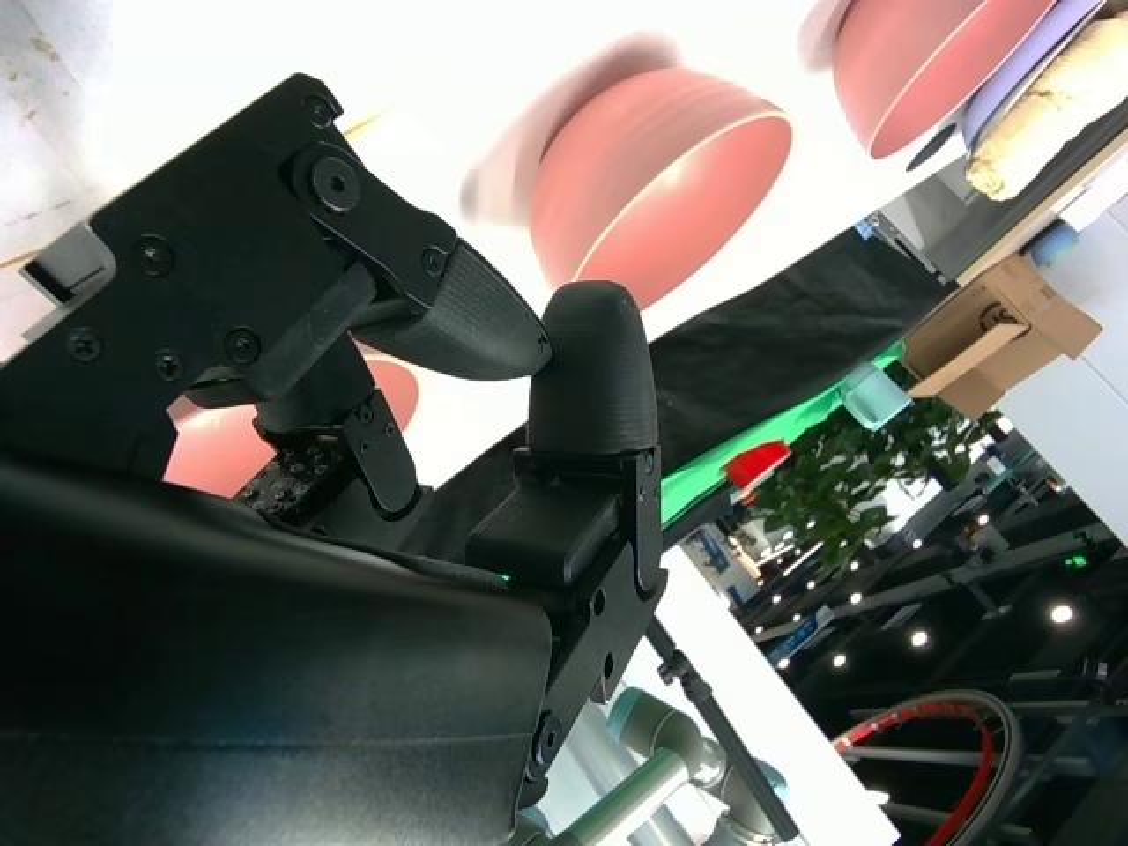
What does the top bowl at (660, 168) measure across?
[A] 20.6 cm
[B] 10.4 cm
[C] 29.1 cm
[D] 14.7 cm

B

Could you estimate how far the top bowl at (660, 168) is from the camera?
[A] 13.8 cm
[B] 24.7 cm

B

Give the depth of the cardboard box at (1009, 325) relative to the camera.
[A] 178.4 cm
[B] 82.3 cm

A

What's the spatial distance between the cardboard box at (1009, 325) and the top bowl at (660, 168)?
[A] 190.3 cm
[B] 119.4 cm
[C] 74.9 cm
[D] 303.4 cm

A

